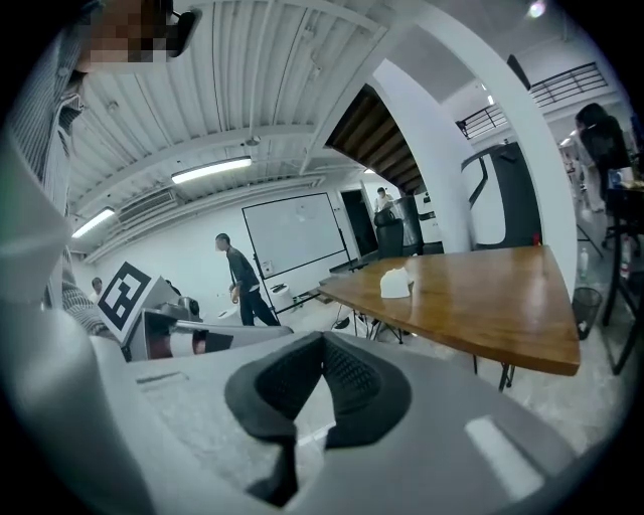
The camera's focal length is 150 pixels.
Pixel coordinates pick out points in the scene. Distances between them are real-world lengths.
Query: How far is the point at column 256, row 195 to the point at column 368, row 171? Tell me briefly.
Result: Around 10 feet, point to point.
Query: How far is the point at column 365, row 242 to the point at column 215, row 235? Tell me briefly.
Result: Around 12 feet, point to point.
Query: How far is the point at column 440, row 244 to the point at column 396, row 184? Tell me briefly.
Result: Around 6 feet, point to point.
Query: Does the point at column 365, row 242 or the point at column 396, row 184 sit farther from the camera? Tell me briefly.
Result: The more distant is the point at column 365, row 242.
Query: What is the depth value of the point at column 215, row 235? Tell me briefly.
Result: 9 feet from the camera.
